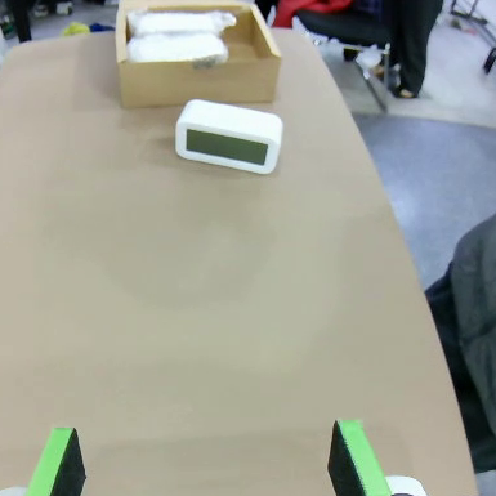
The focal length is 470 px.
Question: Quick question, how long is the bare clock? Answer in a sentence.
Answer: The real-world length of the bare clock comes to approximately 13.5 cm.

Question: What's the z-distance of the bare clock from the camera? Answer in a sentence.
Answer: Along the camera's viewing axis, the bare clock is 57.5 cm out.

